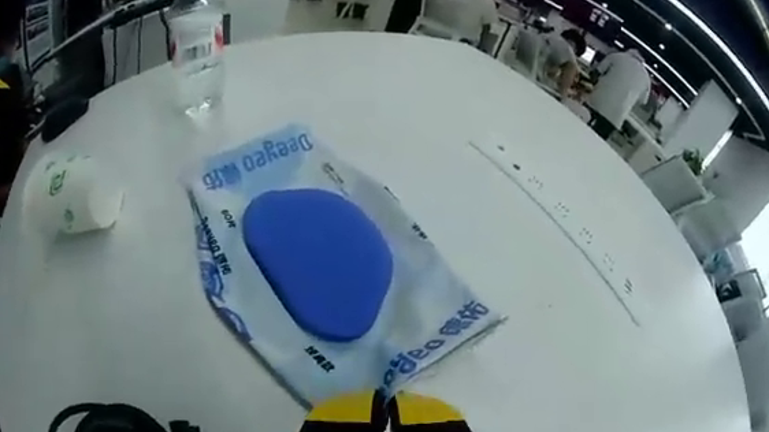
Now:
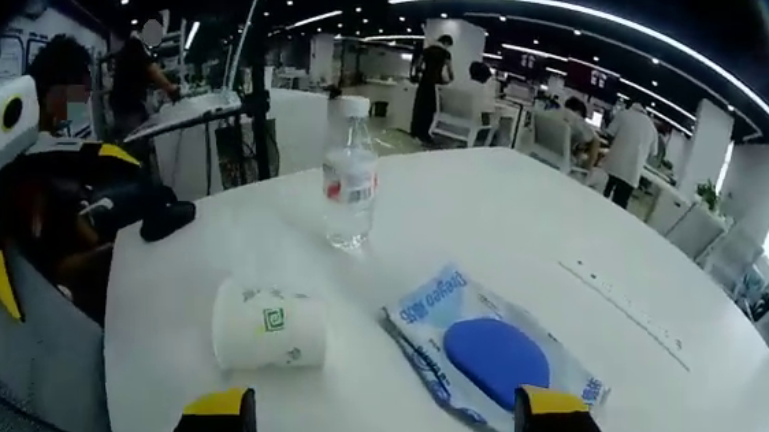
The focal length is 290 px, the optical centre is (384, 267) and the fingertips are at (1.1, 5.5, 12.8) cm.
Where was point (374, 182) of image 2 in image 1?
[215, 38]
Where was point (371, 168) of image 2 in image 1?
[210, 22]
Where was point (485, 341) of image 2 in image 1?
[303, 221]
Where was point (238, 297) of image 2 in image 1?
[44, 166]
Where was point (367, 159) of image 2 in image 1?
[205, 12]
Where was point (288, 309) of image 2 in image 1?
[68, 171]
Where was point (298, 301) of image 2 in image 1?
[81, 162]
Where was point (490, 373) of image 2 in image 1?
[292, 269]
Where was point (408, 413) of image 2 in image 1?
[168, 299]
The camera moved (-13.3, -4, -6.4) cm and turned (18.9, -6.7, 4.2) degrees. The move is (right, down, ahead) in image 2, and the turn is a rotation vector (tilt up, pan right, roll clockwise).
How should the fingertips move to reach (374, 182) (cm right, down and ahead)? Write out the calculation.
Same point in image 1: (215, 38)
Lens distortion: too large to triangulate
Estimated depth: about 31.6 cm
Right of the camera: about -1.2 cm
Down from the camera: about -9.6 cm
From the fingertips = (right, down, depth) - fingertips = (-1.2, -9.6, 31.6) - (1.1, 5.5, 12.8) = (-2.3, -15.1, 18.8) cm
Would the fingertips close on that exact spot? no
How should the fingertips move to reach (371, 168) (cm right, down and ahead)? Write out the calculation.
Same point in image 1: (210, 22)
Lens distortion: too large to triangulate
Estimated depth: about 30.0 cm
Right of the camera: about -1.4 cm
Down from the camera: about -10.7 cm
From the fingertips = (right, down, depth) - fingertips = (-1.4, -10.7, 30.0) - (1.1, 5.5, 12.8) = (-2.5, -16.2, 17.2) cm
Would the fingertips close on that exact spot? no
